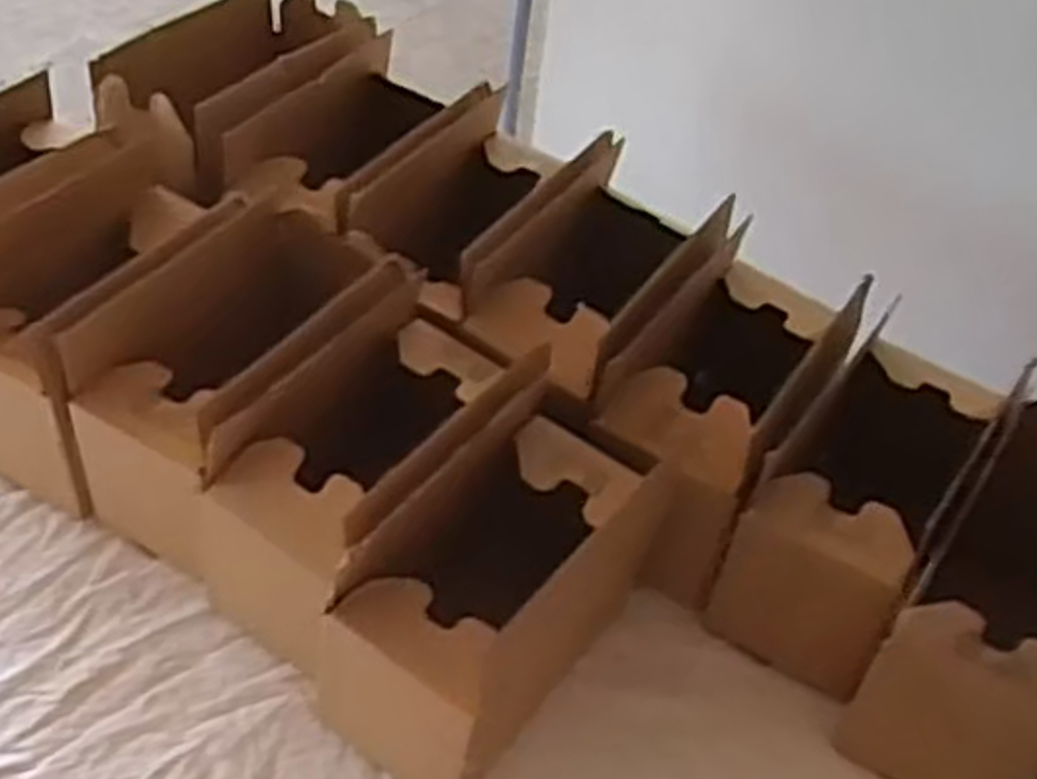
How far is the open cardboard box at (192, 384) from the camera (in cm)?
83.5
